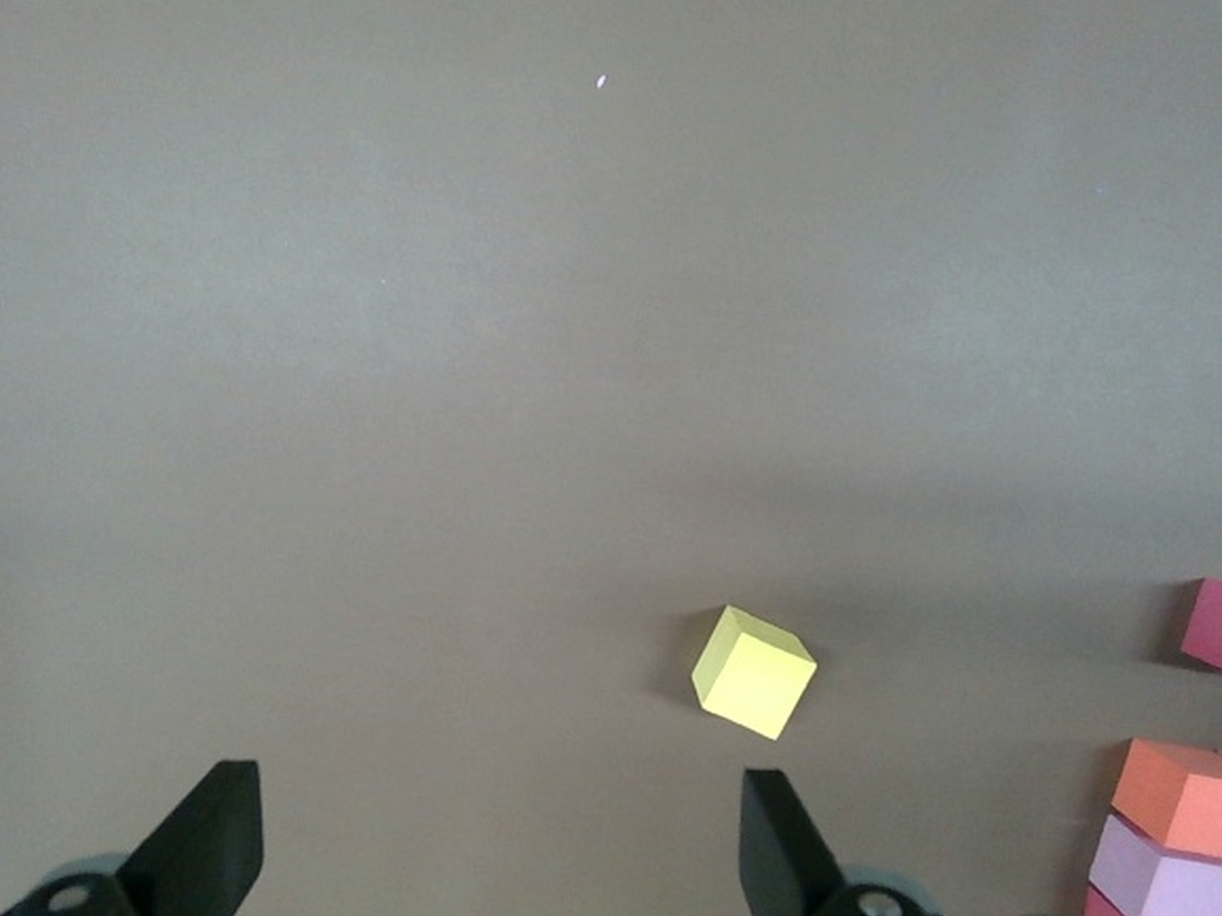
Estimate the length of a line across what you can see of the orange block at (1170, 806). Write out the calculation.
True size ≈ 7.7 cm
Endpoints: (1163, 845), (1183, 746)
Size in pixels = √((1183 - 1163)² + (845 - 746)²) = 101 px
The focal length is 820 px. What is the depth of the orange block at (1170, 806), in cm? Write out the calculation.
Distance = focal length · true size / size in pixels = 820 · 7.7 / 101 = 62.5 cm
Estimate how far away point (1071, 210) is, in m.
0.573
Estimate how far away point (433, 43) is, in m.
0.567
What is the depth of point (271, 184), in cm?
58.6
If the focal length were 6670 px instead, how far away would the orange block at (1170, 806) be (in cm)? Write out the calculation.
Distance = focal length · true size / size in pixels = 6670 · 7.7 / 101 = 508.5 cm
